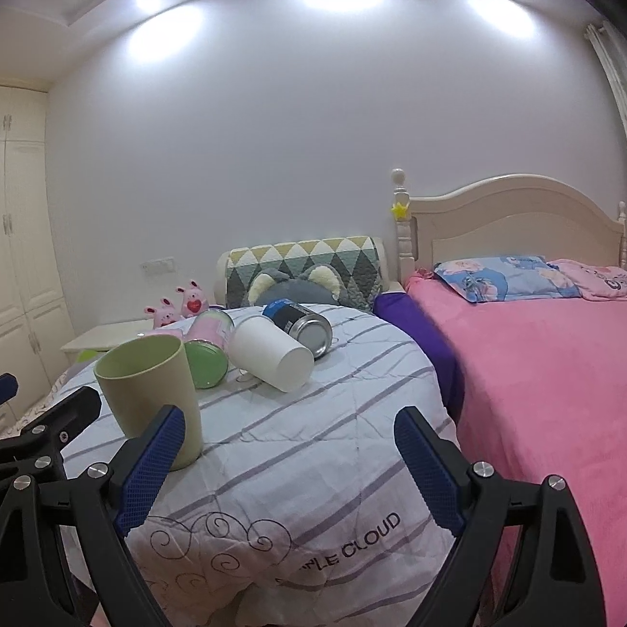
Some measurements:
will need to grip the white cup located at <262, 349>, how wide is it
5.7 cm
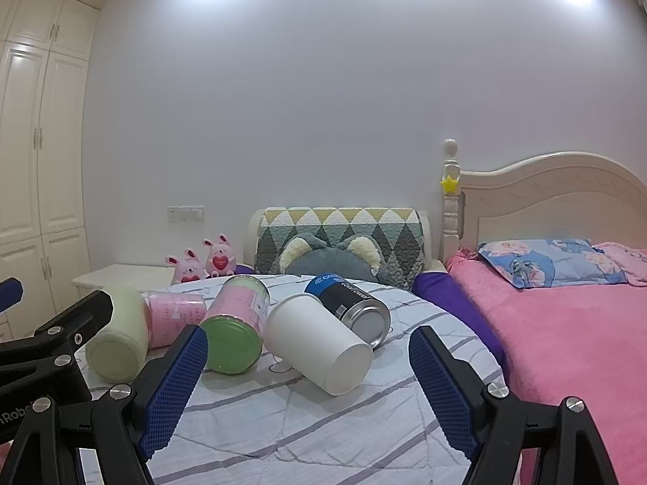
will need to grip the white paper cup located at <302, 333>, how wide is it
5.6 cm
